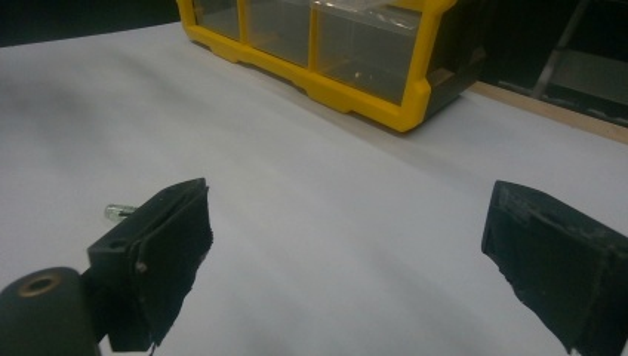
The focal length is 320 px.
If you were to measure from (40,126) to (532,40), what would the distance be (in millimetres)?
1678

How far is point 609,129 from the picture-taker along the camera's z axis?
1.232 ft

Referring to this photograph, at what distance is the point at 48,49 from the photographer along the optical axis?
0.446 meters

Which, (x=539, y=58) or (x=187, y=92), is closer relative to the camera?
(x=187, y=92)

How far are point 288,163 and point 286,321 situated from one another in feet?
0.437

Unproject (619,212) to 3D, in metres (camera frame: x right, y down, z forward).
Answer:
(0.228, 0.026, 0.238)

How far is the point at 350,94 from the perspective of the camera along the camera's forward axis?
0.320 meters

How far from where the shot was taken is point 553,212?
0.069 m

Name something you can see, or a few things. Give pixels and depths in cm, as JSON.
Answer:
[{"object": "vial", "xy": [116, 212], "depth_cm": 21.2}]

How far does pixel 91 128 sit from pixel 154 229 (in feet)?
0.959

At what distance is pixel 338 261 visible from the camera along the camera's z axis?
19.5 centimetres

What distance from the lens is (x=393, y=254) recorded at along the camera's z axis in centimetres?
20.0

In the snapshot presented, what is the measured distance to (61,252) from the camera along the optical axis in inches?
7.52

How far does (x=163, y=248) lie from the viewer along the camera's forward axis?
0.069m

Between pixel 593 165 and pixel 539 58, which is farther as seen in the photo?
pixel 539 58

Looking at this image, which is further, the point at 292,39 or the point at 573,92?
the point at 573,92

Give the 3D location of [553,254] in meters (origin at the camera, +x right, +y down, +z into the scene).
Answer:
(0.051, 0.016, 0.068)

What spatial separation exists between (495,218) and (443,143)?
23.7cm
